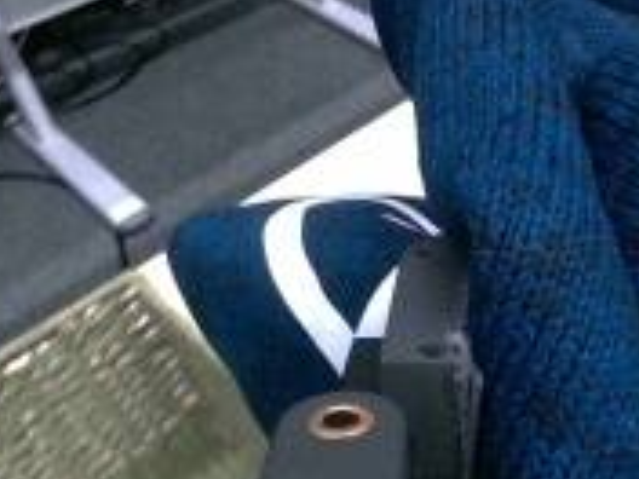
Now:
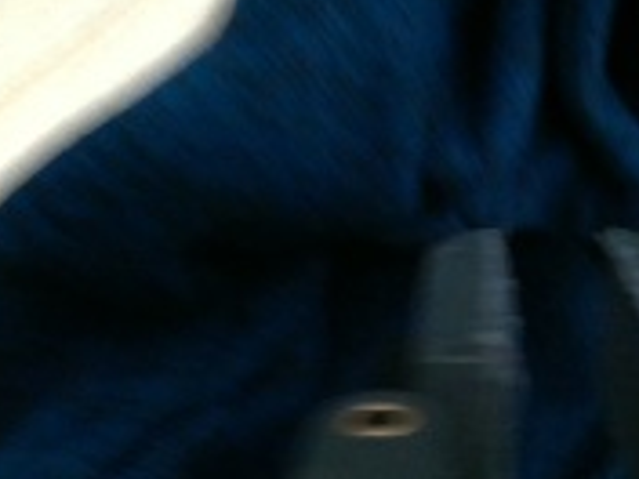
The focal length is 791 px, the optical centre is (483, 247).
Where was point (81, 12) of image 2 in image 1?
out of view
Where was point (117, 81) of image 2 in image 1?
out of view
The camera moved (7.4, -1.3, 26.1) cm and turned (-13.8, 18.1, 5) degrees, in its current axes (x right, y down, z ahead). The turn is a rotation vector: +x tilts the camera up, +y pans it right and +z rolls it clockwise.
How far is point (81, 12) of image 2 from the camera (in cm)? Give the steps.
In image 1: out of view, so can't triangulate
Depth by eye ~ 23.4 cm
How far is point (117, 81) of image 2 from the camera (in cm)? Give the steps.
In image 1: out of view, so can't triangulate
Depth by eye ~ 22.4 cm
